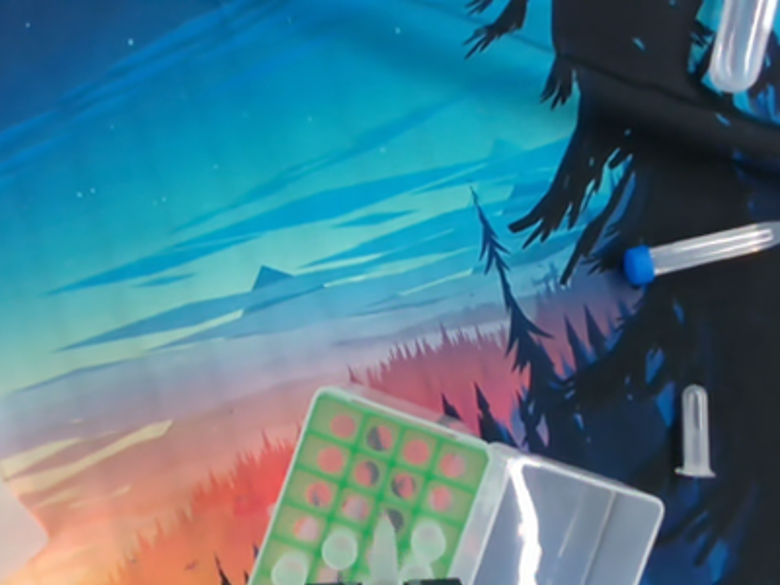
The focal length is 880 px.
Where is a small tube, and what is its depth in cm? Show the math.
Pixel: (738, 61)
Endpoints: (717, 38), (764, 49)
Size in pixels = √((764 − 717)² + (49 − 38)²) = 48 px
True size ≈ 2.7 cm
Distance from the camera = focal length × true size / size in pixels = 880 × 2.7 / 48 = 49.5 cm
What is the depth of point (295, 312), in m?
0.535
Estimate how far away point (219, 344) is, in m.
0.537
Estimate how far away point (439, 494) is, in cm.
40.0
